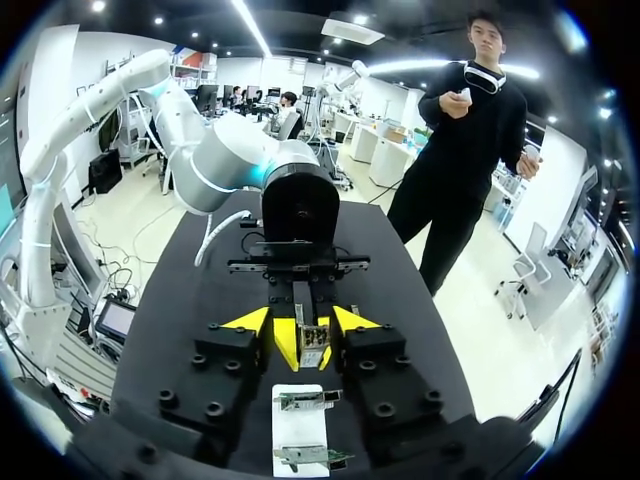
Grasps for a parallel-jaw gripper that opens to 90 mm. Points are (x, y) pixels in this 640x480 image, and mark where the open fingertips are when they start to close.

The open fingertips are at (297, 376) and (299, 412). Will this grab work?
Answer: Yes

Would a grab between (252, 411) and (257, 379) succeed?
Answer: No

